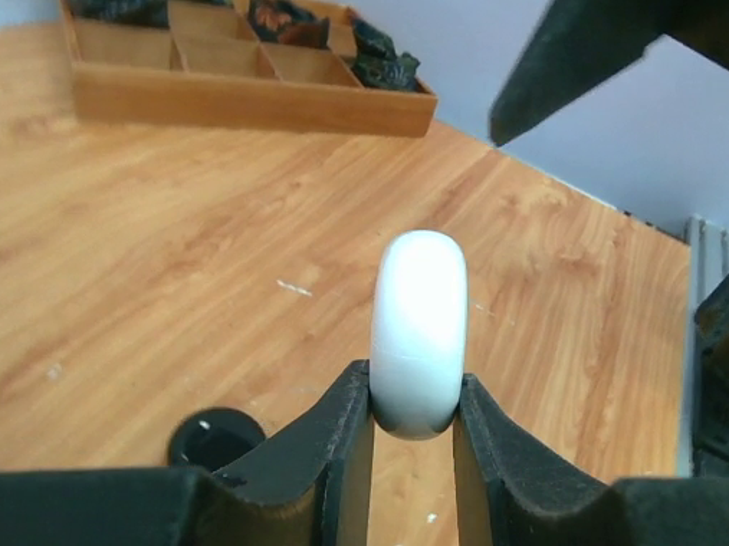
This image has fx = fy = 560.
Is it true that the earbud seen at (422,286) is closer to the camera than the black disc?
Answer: yes
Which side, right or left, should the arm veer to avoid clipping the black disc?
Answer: right
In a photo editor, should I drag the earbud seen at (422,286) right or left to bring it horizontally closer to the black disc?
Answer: left
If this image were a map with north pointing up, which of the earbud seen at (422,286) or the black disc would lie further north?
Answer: the earbud
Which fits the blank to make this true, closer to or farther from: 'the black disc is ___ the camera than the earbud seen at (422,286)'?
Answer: farther from
